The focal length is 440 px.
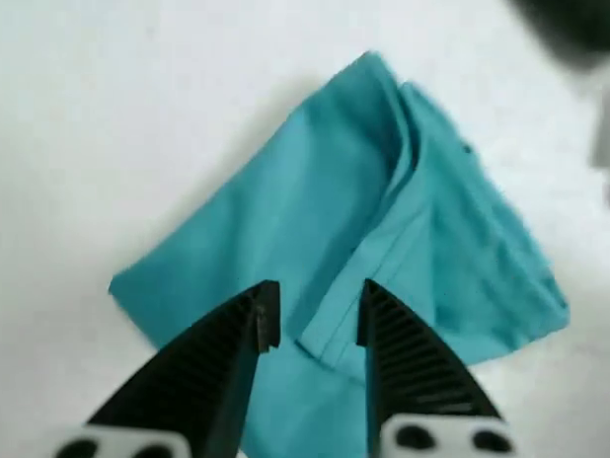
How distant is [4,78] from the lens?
0.22 meters

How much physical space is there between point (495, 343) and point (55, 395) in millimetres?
221

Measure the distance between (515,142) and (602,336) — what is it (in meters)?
0.10

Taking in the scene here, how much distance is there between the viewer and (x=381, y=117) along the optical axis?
20.0 cm

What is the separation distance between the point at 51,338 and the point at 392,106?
0.20m

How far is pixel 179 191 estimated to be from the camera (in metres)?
0.22

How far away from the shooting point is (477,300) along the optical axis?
203 mm

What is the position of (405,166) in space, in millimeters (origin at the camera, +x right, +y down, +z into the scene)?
(44, -28, 198)

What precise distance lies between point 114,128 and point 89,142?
0.58 inches

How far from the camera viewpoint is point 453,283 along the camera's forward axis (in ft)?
0.67

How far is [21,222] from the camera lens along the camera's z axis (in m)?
0.23

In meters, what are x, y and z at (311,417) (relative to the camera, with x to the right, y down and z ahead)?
(0.003, 0.089, 0.211)

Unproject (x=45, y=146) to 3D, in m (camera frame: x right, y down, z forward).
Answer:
(-0.129, -0.041, 0.223)

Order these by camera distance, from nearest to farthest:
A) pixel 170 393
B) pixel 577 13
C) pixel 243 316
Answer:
pixel 170 393
pixel 243 316
pixel 577 13

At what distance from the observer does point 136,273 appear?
0.21 meters

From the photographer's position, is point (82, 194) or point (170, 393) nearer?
point (170, 393)

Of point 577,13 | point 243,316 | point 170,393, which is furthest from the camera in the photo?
point 577,13

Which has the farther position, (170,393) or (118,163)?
(118,163)

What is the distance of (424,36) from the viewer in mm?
209

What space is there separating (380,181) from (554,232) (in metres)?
0.09

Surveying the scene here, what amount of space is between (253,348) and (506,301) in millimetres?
133

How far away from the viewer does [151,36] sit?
217 millimetres

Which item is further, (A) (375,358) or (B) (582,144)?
(B) (582,144)
